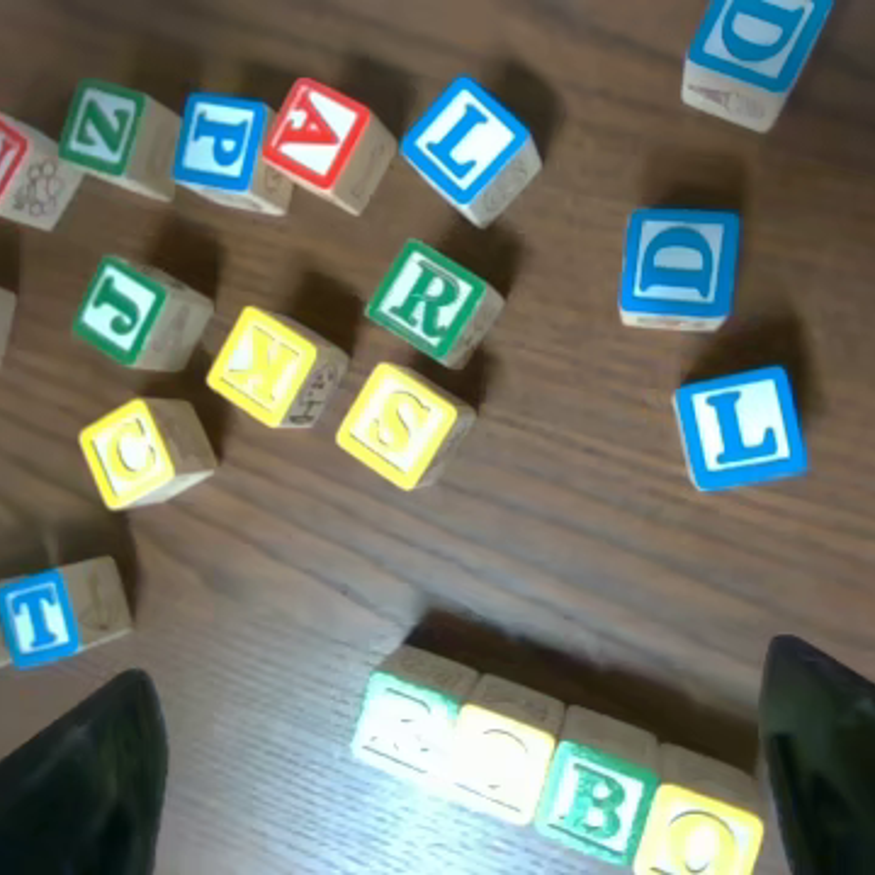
A tool is carried from the yellow-edged wooden cube at (147, 448) straight over to the yellow cube at (407, 421). Does it head left or right in the picture? Answer: right
If the goal is to get the yellow-edged wooden cube at (147, 448) farther from the photo's vertical midline, should I tap its right or left side? Answer: right
